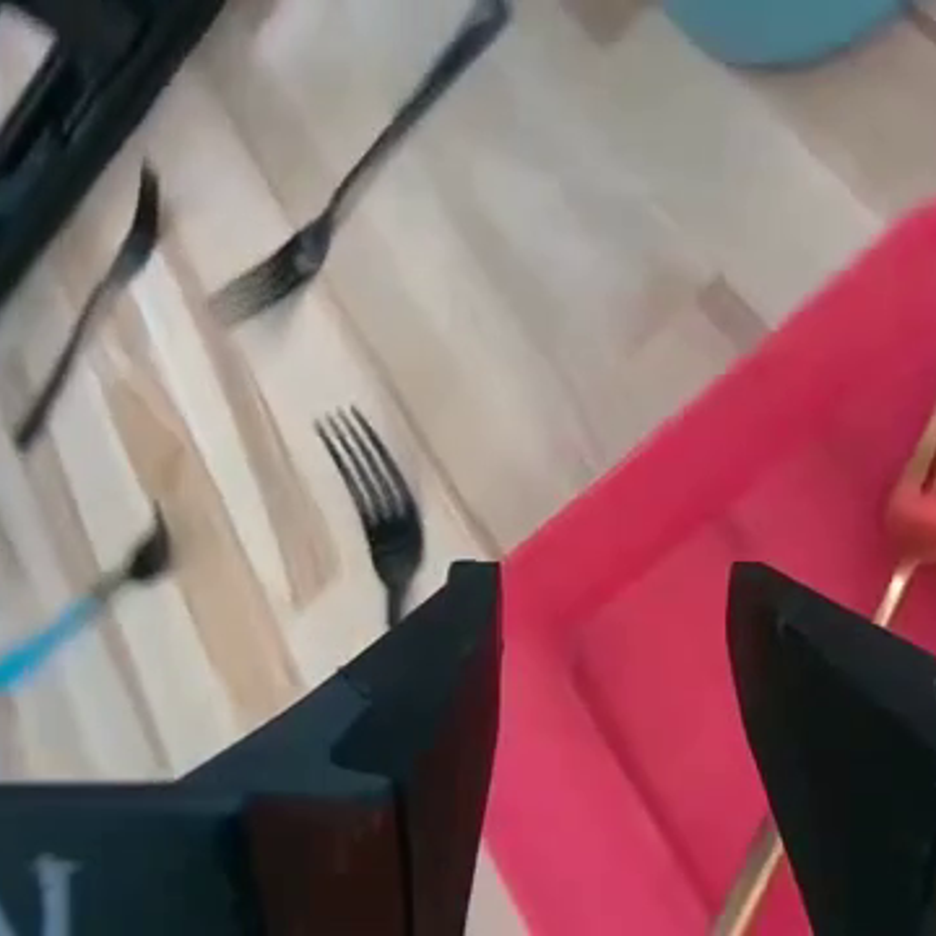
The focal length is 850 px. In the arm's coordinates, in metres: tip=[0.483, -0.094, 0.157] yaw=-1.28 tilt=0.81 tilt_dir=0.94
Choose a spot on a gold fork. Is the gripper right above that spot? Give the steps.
Gold fork: pixel (929, 495)
Spot straight below the gripper: (882, 649)
Gap right in the image: about 0.017 m
Gap up in the image: about 0.040 m
Image right, in the arm's axes = (cos(yaw), sin(yaw)) = (cos(-1.28), sin(-1.28)) = (0.287, -0.958)
Image up, in the arm's axes = (-sin(yaw), cos(yaw)) = (0.958, 0.287)
Move = gap right * image right + gap up * image up = 0.017 * (0.287, -0.958) + 0.040 * (0.958, 0.287) = (0.043, -0.005) m
Goal = tip + move = (0.483, -0.094) + (0.043, -0.005) = (0.526, -0.099) m
Distance to move = sqrt(0.043^2 + (-0.005)^2) = 0.043 m
Lined up (within 0.02 m)? 0.043 >= 0.02, so no
